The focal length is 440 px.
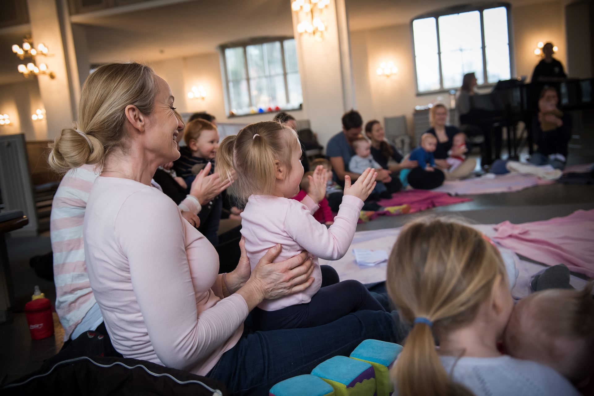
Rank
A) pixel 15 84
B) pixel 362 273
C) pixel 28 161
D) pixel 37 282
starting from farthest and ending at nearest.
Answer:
pixel 15 84, pixel 28 161, pixel 37 282, pixel 362 273

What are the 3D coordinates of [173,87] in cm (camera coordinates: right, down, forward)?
(-383, -341, 1366)

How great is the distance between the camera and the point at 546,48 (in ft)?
25.1

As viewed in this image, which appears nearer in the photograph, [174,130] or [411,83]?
[174,130]

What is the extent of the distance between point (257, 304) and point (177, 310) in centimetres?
33

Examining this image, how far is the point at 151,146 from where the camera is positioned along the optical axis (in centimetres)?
115

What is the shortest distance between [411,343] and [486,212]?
127 inches

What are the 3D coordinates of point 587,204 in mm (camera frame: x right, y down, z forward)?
(2367, 52, 3598)

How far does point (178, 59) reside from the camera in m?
13.4

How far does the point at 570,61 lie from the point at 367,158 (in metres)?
8.52

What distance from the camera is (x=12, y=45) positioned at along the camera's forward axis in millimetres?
9805

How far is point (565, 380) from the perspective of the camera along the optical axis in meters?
0.81

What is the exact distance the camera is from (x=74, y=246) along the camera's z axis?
1610 millimetres

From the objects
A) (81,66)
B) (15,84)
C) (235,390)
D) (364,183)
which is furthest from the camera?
(15,84)

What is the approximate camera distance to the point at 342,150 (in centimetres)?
494

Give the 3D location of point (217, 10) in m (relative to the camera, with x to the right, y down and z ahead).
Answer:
(-1.63, -3.87, 9.09)

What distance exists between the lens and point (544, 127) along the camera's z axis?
20.7 feet

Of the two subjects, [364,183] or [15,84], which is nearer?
[364,183]

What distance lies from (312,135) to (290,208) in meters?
6.28

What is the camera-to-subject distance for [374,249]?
2.91 metres

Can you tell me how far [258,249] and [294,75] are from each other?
12.3 m

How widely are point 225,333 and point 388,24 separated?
40.0 ft

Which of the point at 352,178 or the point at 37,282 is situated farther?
the point at 352,178
